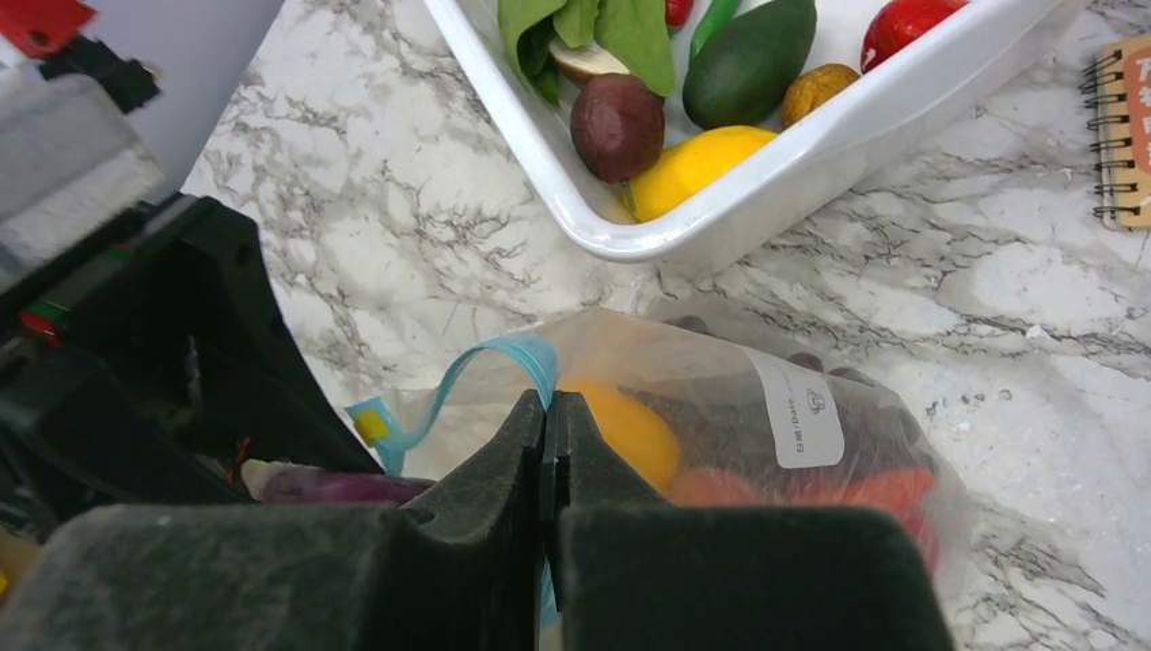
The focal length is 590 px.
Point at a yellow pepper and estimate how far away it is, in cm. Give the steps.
Position in the image: (696, 162)
Opposite edges: (634, 203), (747, 126)
Size in pixels = √((747 - 634)² + (203 - 126)²) = 137 px
Physical size ≈ 7.9 cm
Distance from the camera = focal length · physical size / size in pixels = 590 · 7.9 / 137 = 34.0 cm
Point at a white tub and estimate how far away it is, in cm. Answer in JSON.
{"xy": [988, 41], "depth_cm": 22.8}
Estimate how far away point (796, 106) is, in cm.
34.1
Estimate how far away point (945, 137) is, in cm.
34.6
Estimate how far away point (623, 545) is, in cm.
3.3
